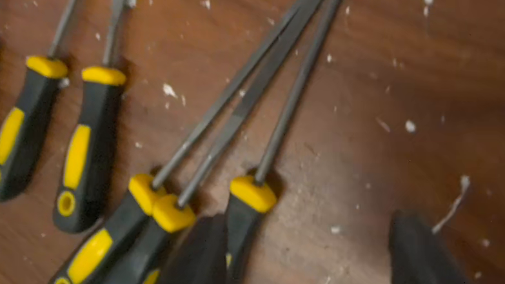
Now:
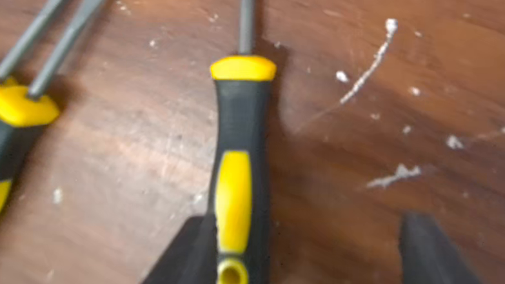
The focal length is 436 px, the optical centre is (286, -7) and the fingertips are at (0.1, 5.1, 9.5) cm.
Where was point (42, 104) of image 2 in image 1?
[186, 212]
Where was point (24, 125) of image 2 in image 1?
[173, 230]
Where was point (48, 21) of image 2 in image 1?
[193, 144]
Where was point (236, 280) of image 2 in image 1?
out of view
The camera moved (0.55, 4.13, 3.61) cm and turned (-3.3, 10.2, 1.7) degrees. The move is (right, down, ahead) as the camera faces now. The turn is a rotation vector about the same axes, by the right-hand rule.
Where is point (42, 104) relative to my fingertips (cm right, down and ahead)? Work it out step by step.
Same point in image 1: (186, 212)
Lens distortion: small, but non-square pixels can throw off triangulation
Depth by eye ≈ 13.3 cm
Right of the camera ≈ -7.5 cm
Down from the camera ≈ 3.2 cm
Offset = (right, down, depth) − fingertips = (-7.5, 3.2, 13.3) − (0.1, 5.1, 9.5) = (-7.6, -1.9, 3.8) cm
Is that point where the fingertips would close? no
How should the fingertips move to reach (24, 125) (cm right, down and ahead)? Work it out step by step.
Same point in image 1: (173, 230)
Lens distortion: small, but non-square pixels can throw off triangulation
Depth by eye ≈ 12.7 cm
Right of the camera ≈ -7.7 cm
Down from the camera ≈ 3.6 cm
Offset = (right, down, depth) − fingertips = (-7.7, 3.6, 12.7) − (0.1, 5.1, 9.5) = (-7.8, -1.5, 3.2) cm
Is that point where the fingertips would close? no
